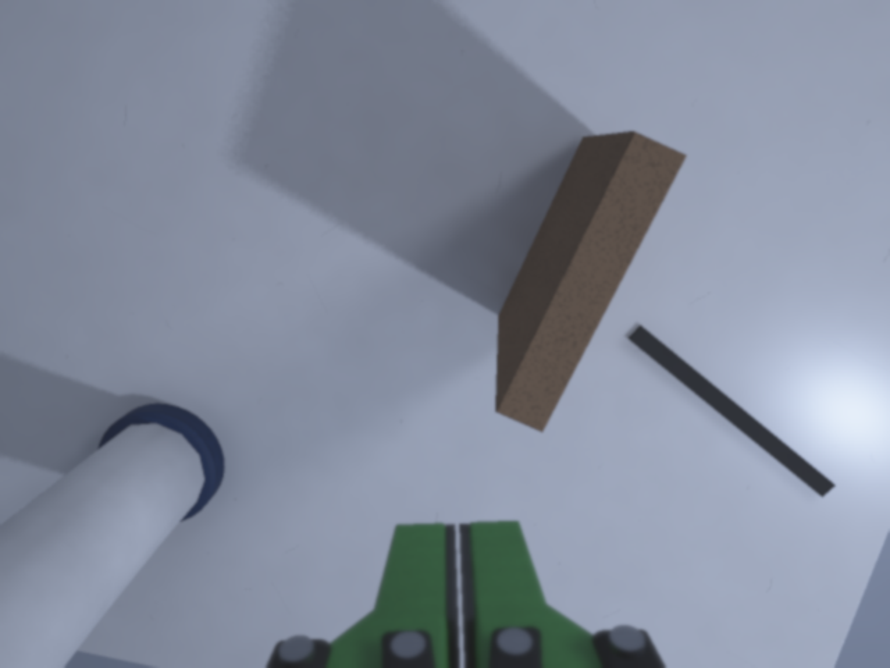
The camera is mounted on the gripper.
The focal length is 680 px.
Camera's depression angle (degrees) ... 74°
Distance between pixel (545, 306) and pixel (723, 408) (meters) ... 0.242 m
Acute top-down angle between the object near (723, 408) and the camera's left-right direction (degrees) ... 38°
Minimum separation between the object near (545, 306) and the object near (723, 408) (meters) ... 0.063 m
